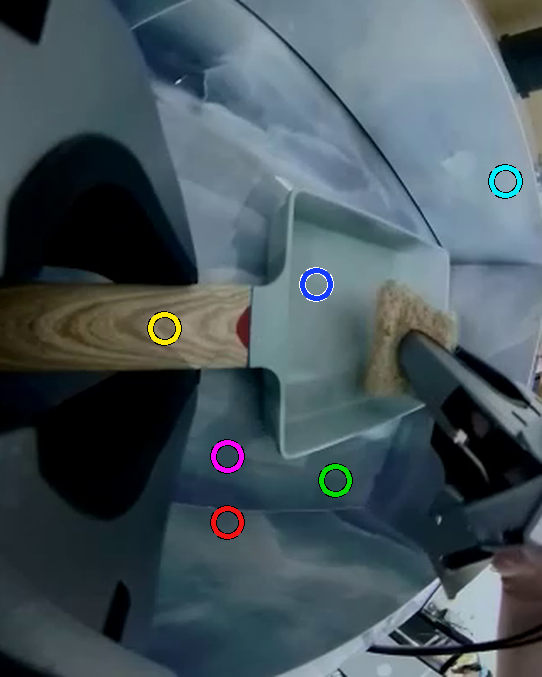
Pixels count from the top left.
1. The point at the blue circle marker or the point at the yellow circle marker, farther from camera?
point at the blue circle marker
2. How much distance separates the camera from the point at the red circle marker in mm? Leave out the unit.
162
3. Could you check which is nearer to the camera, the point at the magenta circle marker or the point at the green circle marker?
point at the magenta circle marker
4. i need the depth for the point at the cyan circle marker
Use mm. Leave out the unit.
138
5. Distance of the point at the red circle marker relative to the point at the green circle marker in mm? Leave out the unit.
116
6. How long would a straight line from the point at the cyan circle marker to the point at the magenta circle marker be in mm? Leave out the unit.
319
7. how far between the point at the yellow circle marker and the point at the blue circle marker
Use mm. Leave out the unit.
119
